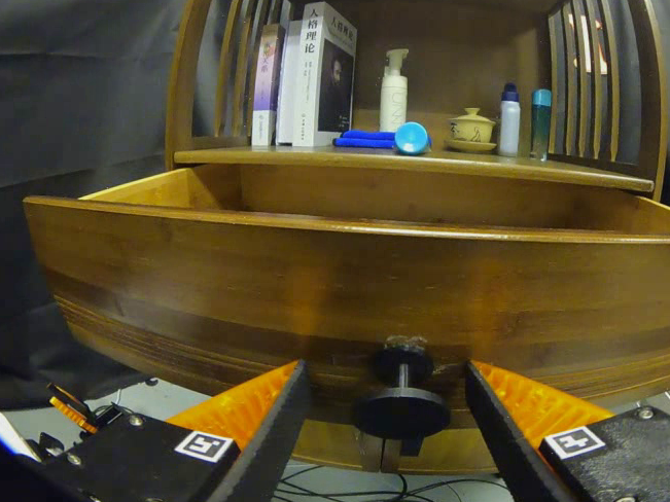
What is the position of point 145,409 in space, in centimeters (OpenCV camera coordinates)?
(-58.6, 55.2, 78.1)

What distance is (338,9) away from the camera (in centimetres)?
52.7

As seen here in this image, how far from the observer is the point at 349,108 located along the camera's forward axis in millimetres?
566

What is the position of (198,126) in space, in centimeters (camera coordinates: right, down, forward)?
(-42.3, -41.0, 88.4)

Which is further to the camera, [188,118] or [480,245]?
[188,118]

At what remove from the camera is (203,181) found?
0.370 m

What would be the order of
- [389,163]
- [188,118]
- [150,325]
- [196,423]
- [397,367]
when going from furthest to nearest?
[188,118]
[389,163]
[150,325]
[397,367]
[196,423]

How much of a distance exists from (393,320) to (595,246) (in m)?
0.091

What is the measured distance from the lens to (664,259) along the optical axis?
9.9 centimetres

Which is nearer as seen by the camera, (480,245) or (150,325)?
(480,245)

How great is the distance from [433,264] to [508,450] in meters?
0.083

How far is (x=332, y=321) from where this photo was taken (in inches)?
5.64

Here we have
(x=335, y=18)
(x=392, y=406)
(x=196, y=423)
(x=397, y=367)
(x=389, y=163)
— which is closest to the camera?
(x=196, y=423)

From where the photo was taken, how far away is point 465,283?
0.404ft

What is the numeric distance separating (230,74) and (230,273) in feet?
1.326

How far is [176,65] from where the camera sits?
0.300m

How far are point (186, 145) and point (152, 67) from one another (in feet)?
2.443

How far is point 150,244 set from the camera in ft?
0.500

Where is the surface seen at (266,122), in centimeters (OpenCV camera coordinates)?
(-11.6, -22.8, 49.2)

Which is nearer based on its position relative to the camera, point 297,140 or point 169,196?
point 169,196

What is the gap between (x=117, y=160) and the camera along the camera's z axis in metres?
0.768

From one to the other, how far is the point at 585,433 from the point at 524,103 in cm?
66.2

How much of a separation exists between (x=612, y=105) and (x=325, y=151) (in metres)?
0.372
